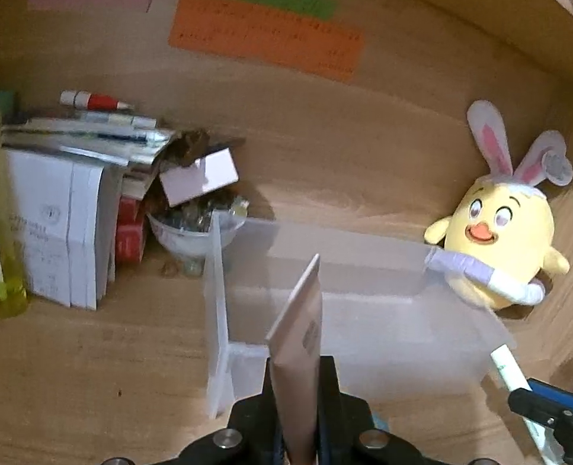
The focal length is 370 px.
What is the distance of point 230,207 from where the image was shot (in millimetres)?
380

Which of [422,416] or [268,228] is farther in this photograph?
[268,228]

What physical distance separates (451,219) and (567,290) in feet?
0.661

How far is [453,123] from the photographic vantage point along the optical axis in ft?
1.444

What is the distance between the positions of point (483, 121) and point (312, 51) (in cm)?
24.3

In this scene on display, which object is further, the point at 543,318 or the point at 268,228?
the point at 543,318

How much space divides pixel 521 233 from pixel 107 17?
0.527 meters

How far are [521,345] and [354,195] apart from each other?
0.304 meters

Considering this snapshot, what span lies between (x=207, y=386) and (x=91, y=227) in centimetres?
14.8

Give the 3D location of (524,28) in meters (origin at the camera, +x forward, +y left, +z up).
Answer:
(0.280, -0.244, 0.228)

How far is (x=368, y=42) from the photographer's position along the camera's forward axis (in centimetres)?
37.2

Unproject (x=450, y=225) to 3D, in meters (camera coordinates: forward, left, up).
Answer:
(0.477, -0.229, 0.014)

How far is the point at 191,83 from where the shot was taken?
1.189ft

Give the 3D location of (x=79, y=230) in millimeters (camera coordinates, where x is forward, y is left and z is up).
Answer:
(246, 158, 6)

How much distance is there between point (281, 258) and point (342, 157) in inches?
6.40

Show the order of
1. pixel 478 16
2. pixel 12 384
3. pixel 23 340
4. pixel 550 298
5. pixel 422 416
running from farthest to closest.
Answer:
1. pixel 550 298
2. pixel 478 16
3. pixel 422 416
4. pixel 23 340
5. pixel 12 384

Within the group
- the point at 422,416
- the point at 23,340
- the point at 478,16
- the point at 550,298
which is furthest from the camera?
the point at 550,298

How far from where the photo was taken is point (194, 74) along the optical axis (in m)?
0.359

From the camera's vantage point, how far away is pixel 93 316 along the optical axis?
27.9 cm

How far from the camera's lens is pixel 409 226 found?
0.513 m

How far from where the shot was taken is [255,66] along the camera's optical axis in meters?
0.367

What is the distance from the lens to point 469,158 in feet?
1.543
